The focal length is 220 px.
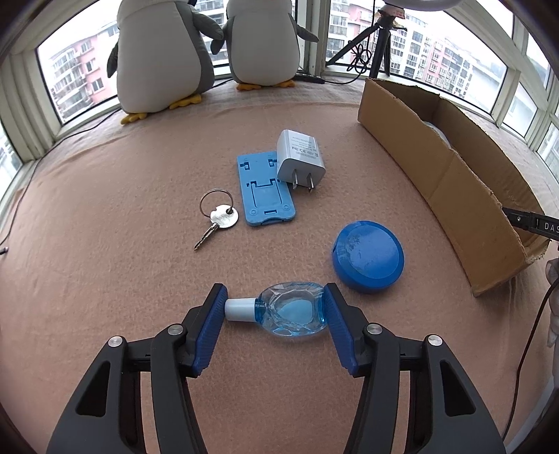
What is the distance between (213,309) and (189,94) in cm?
33.5

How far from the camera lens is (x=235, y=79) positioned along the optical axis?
29.9 centimetres

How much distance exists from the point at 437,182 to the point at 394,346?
0.148 m

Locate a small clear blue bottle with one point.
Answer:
(289,308)

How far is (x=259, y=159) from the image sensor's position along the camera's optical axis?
179mm

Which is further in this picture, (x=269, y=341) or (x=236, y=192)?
(x=236, y=192)

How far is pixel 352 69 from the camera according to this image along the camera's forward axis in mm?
374

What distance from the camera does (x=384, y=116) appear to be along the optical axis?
0.599 ft

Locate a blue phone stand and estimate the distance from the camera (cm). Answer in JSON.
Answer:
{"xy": [267, 188], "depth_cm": 16.2}

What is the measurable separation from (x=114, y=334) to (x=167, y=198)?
0.117 metres

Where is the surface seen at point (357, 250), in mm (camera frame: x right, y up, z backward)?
(50, -11, -124)

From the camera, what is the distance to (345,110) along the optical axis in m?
0.257

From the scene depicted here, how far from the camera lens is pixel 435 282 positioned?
12.3 centimetres

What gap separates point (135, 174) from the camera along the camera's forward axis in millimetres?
185

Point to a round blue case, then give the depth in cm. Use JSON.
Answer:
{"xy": [368, 256], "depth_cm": 12.1}

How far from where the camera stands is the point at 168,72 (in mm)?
227

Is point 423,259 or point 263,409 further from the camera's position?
point 423,259

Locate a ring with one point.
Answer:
(203, 197)

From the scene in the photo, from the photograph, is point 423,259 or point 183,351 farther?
point 423,259

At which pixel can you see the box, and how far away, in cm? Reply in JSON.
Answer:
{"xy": [447, 182], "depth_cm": 12.8}

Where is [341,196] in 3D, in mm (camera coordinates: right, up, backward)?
(53, 28, -165)

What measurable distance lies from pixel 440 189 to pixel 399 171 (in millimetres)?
55

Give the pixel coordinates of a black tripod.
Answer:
(382,38)
